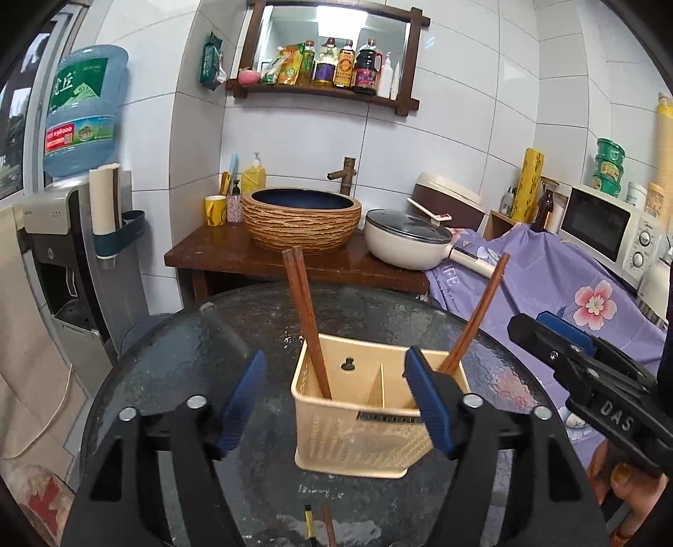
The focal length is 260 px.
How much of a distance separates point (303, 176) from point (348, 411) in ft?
3.298

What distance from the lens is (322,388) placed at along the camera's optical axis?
228 millimetres

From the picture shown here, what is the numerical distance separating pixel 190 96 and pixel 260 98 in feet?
1.163

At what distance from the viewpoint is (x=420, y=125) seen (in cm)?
91.0

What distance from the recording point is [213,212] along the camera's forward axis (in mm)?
867

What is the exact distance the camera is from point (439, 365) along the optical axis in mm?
223

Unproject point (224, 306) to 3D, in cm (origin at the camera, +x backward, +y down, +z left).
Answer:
(-49.1, 4.8, 22.8)

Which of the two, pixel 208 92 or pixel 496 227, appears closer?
pixel 208 92

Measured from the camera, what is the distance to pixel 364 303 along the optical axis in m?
0.581

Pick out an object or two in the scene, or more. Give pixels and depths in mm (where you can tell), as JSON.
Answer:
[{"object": "glass table", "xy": [168, 358]}, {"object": "cream utensil holder", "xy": [358, 438], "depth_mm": 187}]

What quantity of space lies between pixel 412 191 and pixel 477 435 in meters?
1.129

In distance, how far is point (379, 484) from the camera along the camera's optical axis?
9.08 inches

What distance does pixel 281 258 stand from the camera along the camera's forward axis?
72.1 centimetres

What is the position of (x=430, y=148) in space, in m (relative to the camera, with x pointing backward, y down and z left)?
(-0.959, -0.586, -0.412)

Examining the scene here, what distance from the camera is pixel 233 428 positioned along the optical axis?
0.248 feet

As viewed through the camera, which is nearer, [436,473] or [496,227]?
[436,473]

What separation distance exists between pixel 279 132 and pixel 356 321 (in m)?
0.840

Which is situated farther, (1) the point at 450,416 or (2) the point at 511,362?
(2) the point at 511,362
